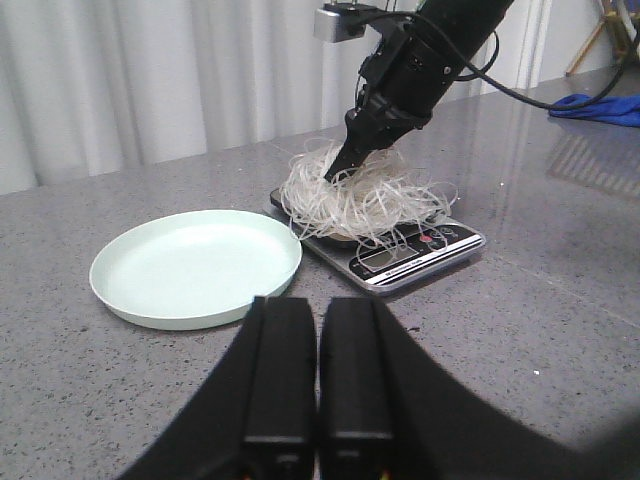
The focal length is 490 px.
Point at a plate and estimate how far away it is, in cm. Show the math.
Position in the image: (190, 270)
Edges: (90, 283), (300, 257)
Size in pixels = sqrt((300 - 90)**2 + (283 - 257)**2) = 212 px
Actual size ~ 17.8 cm
Depth = focal length * actual size / size in pixels = 490 * 17.8 / 212 = 41.1 cm
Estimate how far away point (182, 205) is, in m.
0.595
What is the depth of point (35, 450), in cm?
28.9
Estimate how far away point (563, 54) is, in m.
1.267
